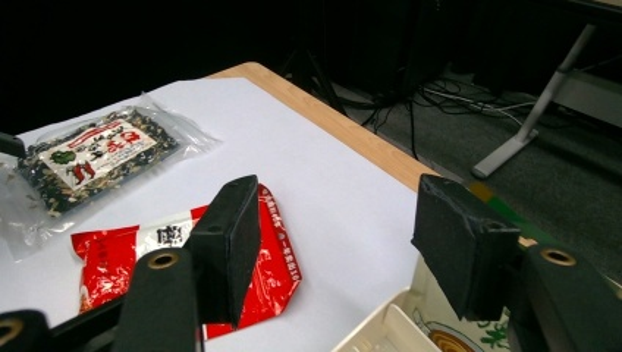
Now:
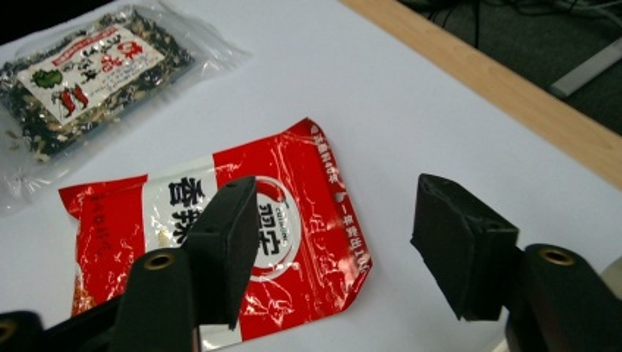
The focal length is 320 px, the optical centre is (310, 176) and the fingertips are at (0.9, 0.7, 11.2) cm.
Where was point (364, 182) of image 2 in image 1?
[300, 228]
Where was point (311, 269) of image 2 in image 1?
[259, 286]
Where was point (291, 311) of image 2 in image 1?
[244, 316]
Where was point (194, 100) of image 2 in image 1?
[177, 173]
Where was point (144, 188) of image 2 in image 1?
[137, 233]
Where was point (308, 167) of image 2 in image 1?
[260, 217]
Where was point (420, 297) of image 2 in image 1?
[337, 302]
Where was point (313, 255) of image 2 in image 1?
[261, 277]
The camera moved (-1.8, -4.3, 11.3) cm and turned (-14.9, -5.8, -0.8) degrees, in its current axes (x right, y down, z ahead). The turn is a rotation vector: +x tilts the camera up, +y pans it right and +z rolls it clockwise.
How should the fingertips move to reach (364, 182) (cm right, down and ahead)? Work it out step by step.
Match in image 1: (300, 228)
Lens distortion: small
With the camera's turn undone = (300, 228) rotated by (14.9, 5.8, 0.8) degrees = (332, 144)
Parallax in y = 144 - 182 = -38 px
Pixels from centre = 144 - 176 = -32 px
Depth = (focal length * move down - pixels from centre * move ahead) / parallax = (320 * (-4.3) - (-32) * 11.3) / (-38) = (-1376 - (-361.6)) / (-38) = -1014.4 / (-38) = 26.7 cm
Right of the camera = (x - centre x) * depth / focal length = (364 - 310) * 26.7 / 320 = 4.5 cm
Down from the camera = (y - centre y) * depth / focal length = (182 - 176) * 26.7 / 320 = 0.5 cm
From the fingertips = (right, down, depth) - fingertips = (4.5, 0.5, 26.7) - (0.9, 0.7, 11.2) = (3.6, -0.2, 15.5) cm
Between the fingers? no
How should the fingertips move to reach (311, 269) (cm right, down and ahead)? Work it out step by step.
Match in image 1: (259, 286)
Lens distortion: small
With the camera's turn undone = (259, 286) rotated by (14.9, 5.8, 0.8) degrees = (293, 198)
Parallax in y = 198 - 269 = -71 px
Pixels from centre = 198 - 176 = 22 px
Depth = (focal length * move down - pixels from centre * move ahead) / parallax = (320 * (-4.3) - 22 * 11.3) / (-71) = (-1376 - 248.6) / (-71) = -1624.6 / (-71) = 22.9 cm
Right of the camera = (x - centre x) * depth / focal length = (311 - 310) * 22.9 / 320 = 0.1 cm
Down from the camera = (y - centre y) * depth / focal length = (269 - 176) * 22.9 / 320 = 6.7 cm
From the fingertips = (right, down, depth) - fingertips = (0.1, 6.7, 22.9) - (0.9, 0.7, 11.2) = (-0.8, 6.0, 11.7) cm
Between the fingers? no
